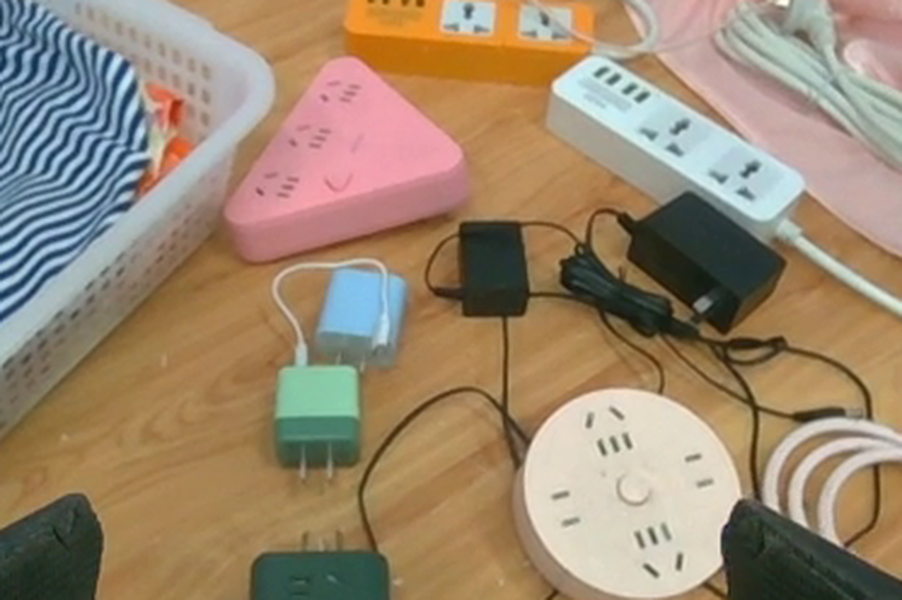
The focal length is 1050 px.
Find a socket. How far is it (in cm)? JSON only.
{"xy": [622, 119], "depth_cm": 61.6}
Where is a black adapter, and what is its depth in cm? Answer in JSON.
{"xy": [695, 250], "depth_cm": 55.9}
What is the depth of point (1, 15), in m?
0.588
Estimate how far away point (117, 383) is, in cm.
54.2
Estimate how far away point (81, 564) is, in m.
0.138
